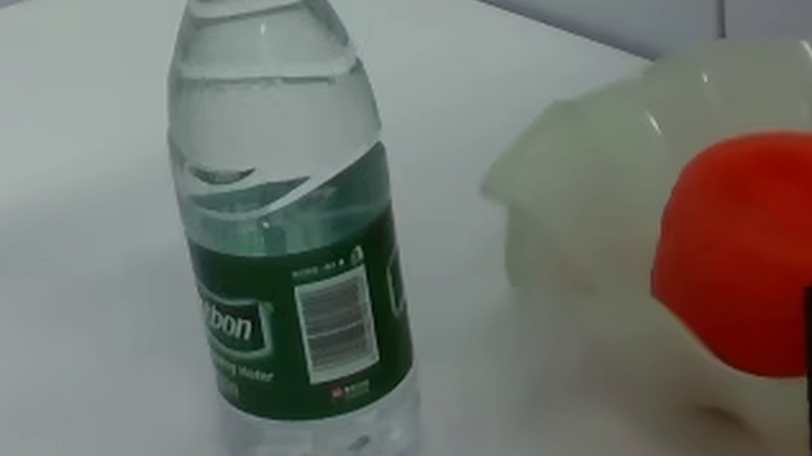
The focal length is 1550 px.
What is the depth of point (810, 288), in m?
0.309
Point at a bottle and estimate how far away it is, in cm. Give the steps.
Position in the image: (272, 108)
Edges: (185, 231), (387, 197)
Apparent span = √((387 − 185)² + (231 − 197)²) = 205 px
True span ≈ 5.7 cm
Depth = focal length × true span / apparent span = 1550 × 5.7 / 205 = 43.1 cm
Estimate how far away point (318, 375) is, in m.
0.430
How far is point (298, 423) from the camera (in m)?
0.438
